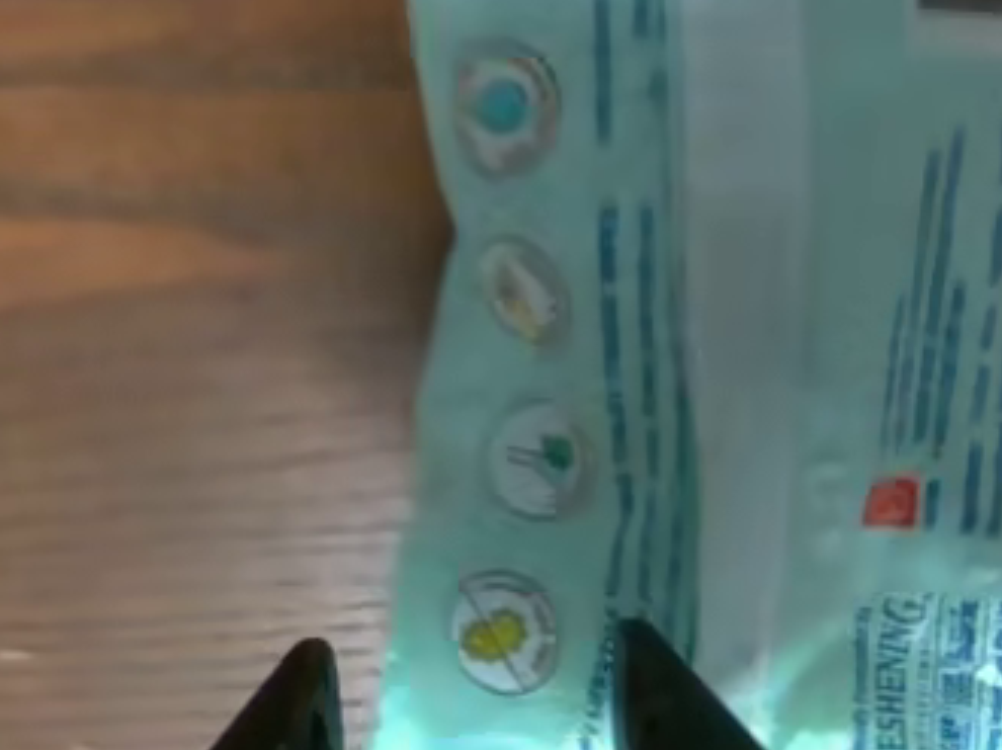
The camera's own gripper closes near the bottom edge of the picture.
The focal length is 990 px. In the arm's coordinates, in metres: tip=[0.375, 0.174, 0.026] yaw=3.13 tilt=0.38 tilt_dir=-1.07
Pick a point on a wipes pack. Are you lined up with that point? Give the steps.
Wipes pack: pixel (794, 271)
Going straight down, the gripper lands at: (457, 698)
Error right in the picture ≈ 0.031 m
Error up in the picture ≈ 0.043 m
Picture right, in the arm's axes = (cos(yaw), sin(yaw)) = (cos(3.13), sin(3.13)) = (-1.000, 0.012)
Picture up, in the arm's axes = (-sin(yaw), cos(yaw)) = (-0.012, -1.000)
Move = error right × picture right + error up × picture up = 0.031 × (-1.000, 0.012) + 0.043 × (-0.012, -1.000) = (-0.032, -0.043) m
Target = tip + move = (0.375, 0.174) + (-0.032, -0.043) = (0.343, 0.131) m
Distance to move = √((-0.032)² + (-0.043)²) = 0.054 m
Lined up (within 0.02 m)? 0.054 ≥ 0.02, so no
